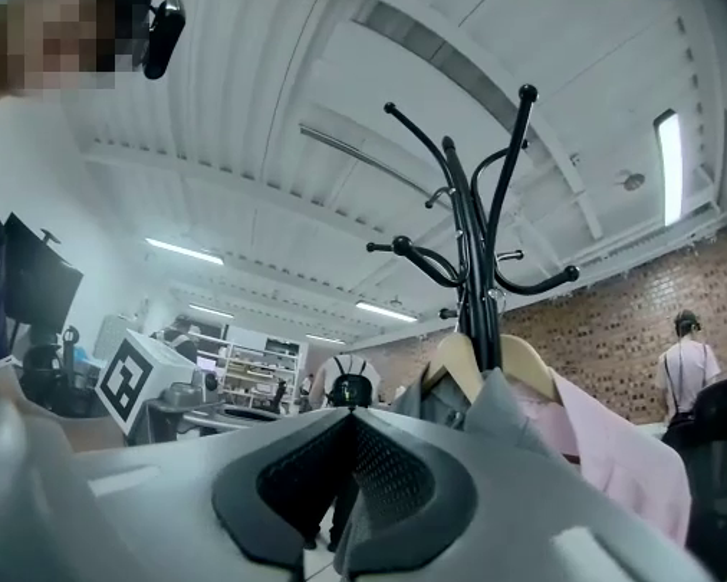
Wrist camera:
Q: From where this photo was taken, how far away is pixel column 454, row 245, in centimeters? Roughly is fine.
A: Depth: 254 cm.
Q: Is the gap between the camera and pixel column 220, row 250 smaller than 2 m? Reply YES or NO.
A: NO
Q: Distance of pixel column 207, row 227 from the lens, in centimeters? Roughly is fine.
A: Somewhere near 255 cm.
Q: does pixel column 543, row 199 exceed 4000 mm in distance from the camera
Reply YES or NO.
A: NO
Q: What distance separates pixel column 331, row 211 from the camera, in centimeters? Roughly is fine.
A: Maybe 223 cm.
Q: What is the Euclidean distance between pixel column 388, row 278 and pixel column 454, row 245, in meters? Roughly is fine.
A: It's about 1.20 m.
